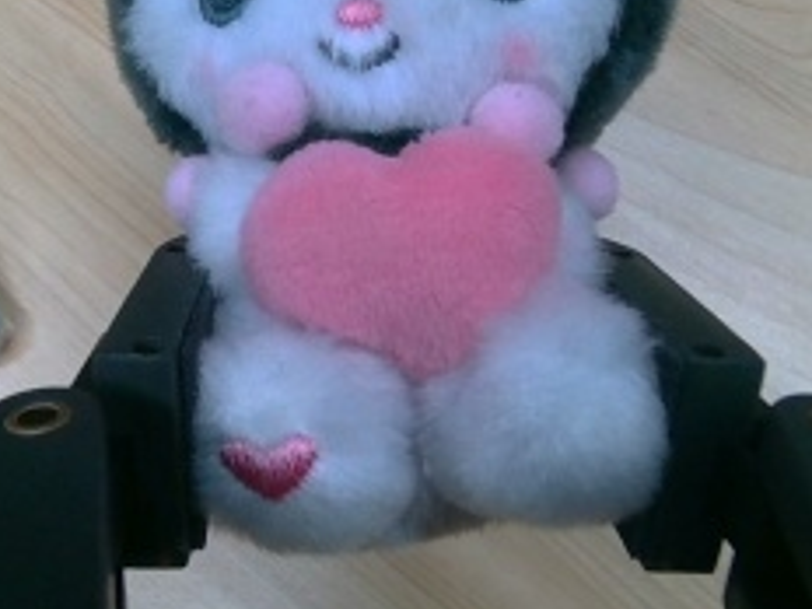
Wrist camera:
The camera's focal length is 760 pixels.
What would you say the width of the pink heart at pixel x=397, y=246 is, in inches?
approximately 1.1 in

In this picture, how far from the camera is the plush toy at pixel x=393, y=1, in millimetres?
approximately 84 mm

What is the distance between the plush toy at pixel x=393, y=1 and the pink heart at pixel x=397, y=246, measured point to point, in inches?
approximately 1.1 in

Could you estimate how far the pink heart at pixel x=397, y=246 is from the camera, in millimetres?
approximately 77 mm

